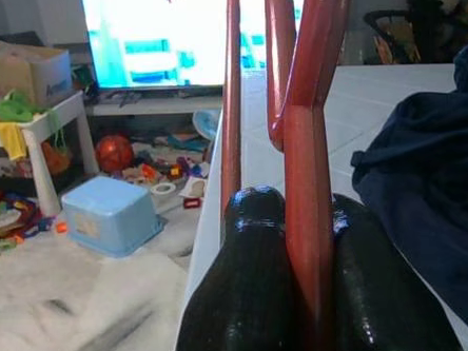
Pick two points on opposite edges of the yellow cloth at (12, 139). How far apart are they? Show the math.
Real size ≈ 13.5 cm
Opposite edges: (3, 122), (22, 157)
Size in pixels = √((22 - 3)² + (157 - 122)²) = 40 px
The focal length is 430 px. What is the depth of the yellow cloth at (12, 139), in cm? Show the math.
Distance from the camera = focal length · real size / size in pixels = 430 · 13.5 / 40 = 145.1 cm
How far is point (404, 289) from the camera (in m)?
0.062
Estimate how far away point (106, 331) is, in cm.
116.2
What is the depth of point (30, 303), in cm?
126.5
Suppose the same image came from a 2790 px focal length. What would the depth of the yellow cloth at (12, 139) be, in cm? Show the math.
Distance from the camera = focal length · real size / size in pixels = 2790 · 13.5 / 40 = 941.6 cm
